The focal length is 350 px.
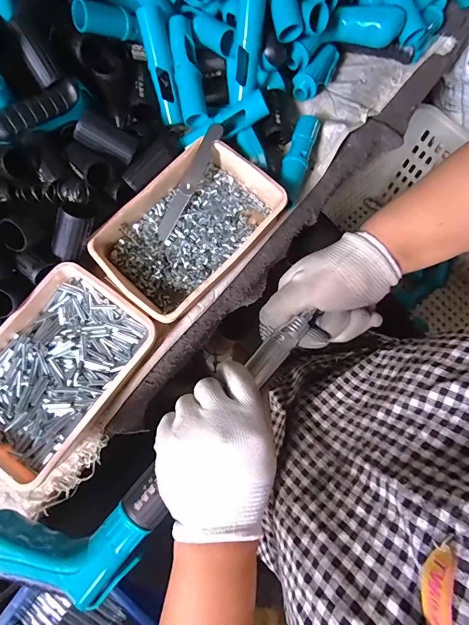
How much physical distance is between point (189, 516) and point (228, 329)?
1.876 ft

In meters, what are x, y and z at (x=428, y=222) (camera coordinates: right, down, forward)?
(0.155, -0.072, 0.280)

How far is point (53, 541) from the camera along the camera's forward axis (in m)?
0.27

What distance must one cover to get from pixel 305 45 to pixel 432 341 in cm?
39.2

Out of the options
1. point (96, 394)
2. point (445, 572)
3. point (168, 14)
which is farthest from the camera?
point (168, 14)

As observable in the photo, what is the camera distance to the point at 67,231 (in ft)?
1.19

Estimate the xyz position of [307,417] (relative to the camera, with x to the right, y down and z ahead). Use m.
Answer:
(0.062, 0.090, 0.301)

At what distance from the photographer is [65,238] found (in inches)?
14.50

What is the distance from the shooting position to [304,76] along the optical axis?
45.0 centimetres

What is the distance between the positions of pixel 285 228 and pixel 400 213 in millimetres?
165

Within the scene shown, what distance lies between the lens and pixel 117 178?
0.40 m

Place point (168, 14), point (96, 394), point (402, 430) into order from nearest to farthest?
point (402, 430), point (96, 394), point (168, 14)

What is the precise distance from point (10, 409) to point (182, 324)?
195 millimetres

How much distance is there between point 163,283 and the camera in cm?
40.6

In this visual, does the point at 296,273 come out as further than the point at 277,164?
No

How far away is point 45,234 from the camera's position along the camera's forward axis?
1.233 ft

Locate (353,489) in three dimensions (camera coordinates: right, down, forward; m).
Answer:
(0.080, 0.118, 0.235)

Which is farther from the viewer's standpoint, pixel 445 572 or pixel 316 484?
pixel 316 484

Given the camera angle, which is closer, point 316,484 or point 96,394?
point 316,484

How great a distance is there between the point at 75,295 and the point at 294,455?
0.29 m

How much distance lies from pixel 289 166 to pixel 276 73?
0.13m

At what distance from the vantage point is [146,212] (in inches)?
16.76

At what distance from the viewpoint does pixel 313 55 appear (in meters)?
0.46
